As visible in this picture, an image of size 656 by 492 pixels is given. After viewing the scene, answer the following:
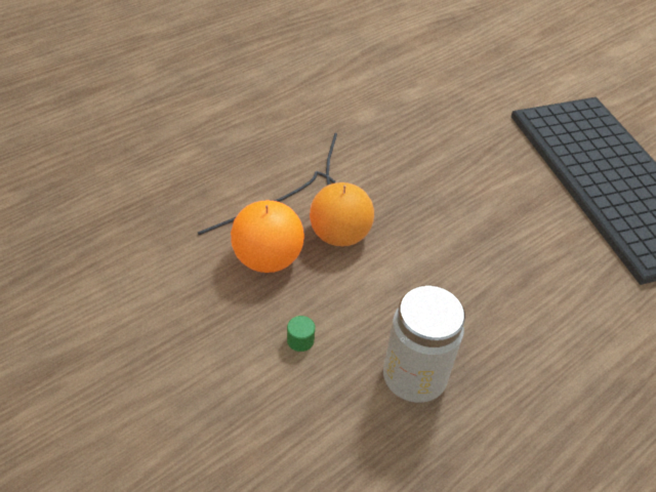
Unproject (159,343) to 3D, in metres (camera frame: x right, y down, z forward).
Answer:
(-0.164, 0.095, 0.697)

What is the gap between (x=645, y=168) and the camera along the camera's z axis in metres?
0.886

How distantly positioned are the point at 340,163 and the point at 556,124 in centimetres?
29.2

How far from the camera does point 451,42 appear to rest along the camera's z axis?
1.084 metres

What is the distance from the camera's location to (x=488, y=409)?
2.192ft

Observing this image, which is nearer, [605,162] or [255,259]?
[255,259]

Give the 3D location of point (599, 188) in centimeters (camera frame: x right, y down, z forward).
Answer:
(32.5, -6.9, 85.9)

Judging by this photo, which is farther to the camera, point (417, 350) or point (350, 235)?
point (350, 235)

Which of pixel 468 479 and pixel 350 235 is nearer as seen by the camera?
pixel 468 479

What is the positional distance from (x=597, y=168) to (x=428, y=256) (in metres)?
0.259

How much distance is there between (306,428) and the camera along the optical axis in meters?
0.645

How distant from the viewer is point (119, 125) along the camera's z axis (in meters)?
0.914

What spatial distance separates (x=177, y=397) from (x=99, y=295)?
14.9 cm

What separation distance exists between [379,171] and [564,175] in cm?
22.5

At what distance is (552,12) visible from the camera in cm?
115.9

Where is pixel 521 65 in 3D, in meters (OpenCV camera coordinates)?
(0.284, -0.266, 1.054)

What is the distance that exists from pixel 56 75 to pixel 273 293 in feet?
1.577

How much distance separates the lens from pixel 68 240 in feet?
2.560

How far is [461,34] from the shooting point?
1.101 meters

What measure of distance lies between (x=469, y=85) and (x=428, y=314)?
508mm

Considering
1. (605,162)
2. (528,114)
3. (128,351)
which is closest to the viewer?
(128,351)

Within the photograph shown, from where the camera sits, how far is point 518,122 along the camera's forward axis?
3.117 ft

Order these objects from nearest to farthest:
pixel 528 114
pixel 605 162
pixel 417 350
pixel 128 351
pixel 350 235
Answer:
pixel 417 350 < pixel 128 351 < pixel 350 235 < pixel 605 162 < pixel 528 114
